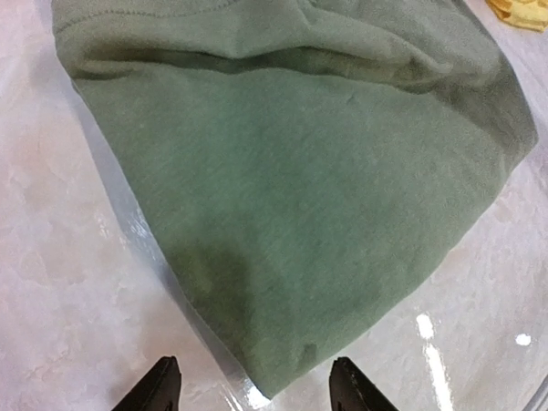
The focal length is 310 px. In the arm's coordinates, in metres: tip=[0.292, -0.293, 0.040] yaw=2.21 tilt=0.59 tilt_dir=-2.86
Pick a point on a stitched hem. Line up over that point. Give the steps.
Stitched hem: pixel (65, 26)
Spot straight below the gripper: (240, 350)
Gap right in the picture ≈ -0.080 m
Gap up in the picture ≈ 0.132 m
Picture right, in the arm's axes = (cos(yaw), sin(yaw)) = (cos(2.21), sin(2.21)) = (-0.597, 0.803)
Picture up, in the arm's axes = (-sin(yaw), cos(yaw)) = (-0.803, -0.597)
Move = gap right × picture right + gap up × picture up = -0.080 × (-0.597, 0.803) + 0.132 × (-0.803, -0.597) = (-0.058, -0.143) m
Target = tip + move = (0.292, -0.293) + (-0.058, -0.143) = (0.234, -0.436) m
Distance to move = √((-0.058)² + (-0.143)²) = 0.154 m
Lined up before moving (within 0.02 m)? 0.154 ≥ 0.02, so no
